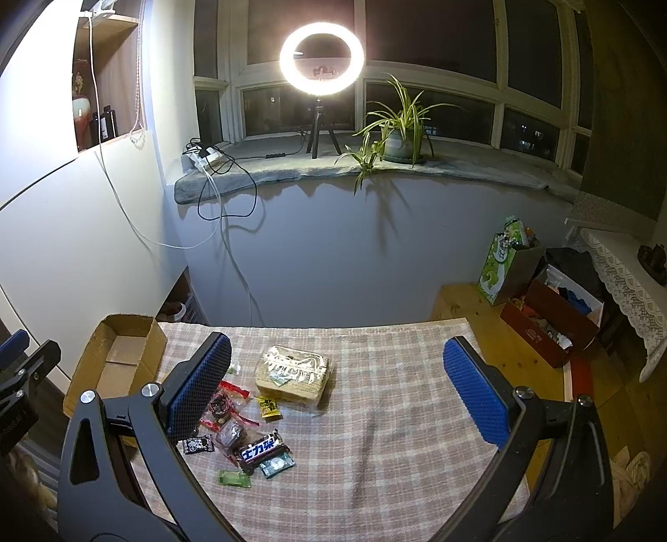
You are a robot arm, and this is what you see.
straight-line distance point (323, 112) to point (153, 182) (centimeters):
57.2
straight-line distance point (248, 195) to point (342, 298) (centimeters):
48.3
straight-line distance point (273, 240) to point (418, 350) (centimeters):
55.3
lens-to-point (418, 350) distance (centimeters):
41.0
